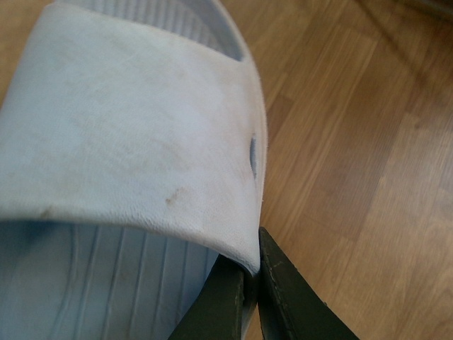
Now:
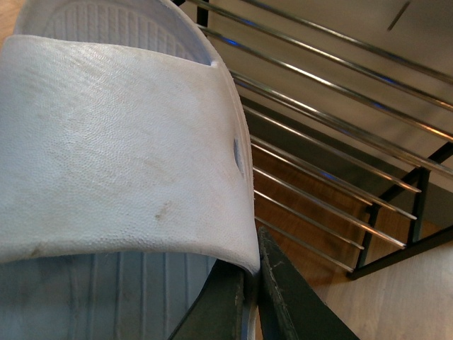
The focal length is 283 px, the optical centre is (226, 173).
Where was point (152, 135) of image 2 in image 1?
moved
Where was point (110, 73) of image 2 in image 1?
moved
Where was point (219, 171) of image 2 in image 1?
moved
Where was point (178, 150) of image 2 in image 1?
moved
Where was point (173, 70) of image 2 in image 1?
moved
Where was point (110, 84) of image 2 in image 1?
moved
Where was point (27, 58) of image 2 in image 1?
moved
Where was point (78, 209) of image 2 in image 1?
moved
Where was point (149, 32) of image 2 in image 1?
moved
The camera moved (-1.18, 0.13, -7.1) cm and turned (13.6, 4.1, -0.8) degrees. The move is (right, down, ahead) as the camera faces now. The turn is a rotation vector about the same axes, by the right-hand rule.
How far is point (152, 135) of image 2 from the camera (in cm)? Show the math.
Match in image 1: it moved, so can't triangulate
Estimated depth ≈ 7.0 cm
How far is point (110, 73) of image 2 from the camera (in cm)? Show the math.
Match in image 1: it moved, so can't triangulate
Estimated depth ≈ 7.3 cm
